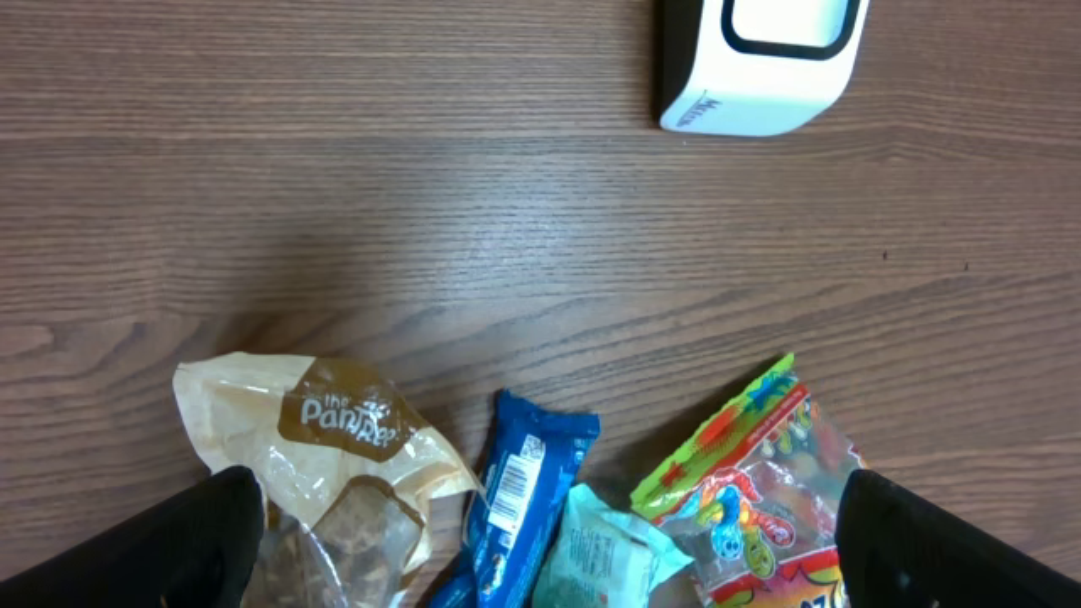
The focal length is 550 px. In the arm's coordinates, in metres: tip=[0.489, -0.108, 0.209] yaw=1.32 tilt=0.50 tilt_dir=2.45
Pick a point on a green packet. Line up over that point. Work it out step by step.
Green packet: pixel (613, 558)
Spot straight below the gripper: (453, 362)
Gap right in the image ≈ 0.080 m
Gap up in the image ≈ -0.099 m
Image right, in the arm's axes = (cos(yaw), sin(yaw)) = (cos(1.32), sin(1.32)) = (0.248, 0.969)
Image up, in the arm's axes = (-sin(yaw), cos(yaw)) = (-0.969, 0.248)
Move = gap right × image right + gap up × image up = 0.080 × (0.248, 0.969) + (-0.099) × (-0.969, 0.248) = (0.116, 0.053) m
New position = tip + move = (0.489, -0.108) + (0.116, 0.053) = (0.605, -0.055) m
Length of the move = √(0.116² + 0.053²) = 0.128 m
Already lined up (within 0.02 m)? 0.128 ≥ 0.02, so no
